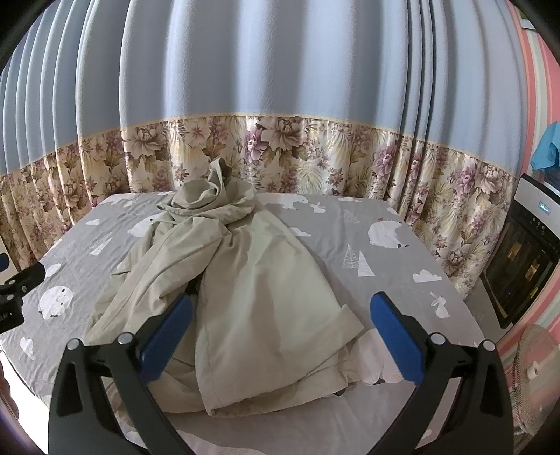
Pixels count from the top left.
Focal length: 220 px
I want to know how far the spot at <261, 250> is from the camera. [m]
About 0.366 m.
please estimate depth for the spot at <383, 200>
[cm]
Looks like 72.2 cm.
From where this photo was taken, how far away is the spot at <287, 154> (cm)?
About 71.1 cm.
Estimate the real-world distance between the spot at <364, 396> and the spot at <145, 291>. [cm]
Around 28.6 cm, point to point.
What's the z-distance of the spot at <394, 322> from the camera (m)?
Somewhere near 0.081 m.
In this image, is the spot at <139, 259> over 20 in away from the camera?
no
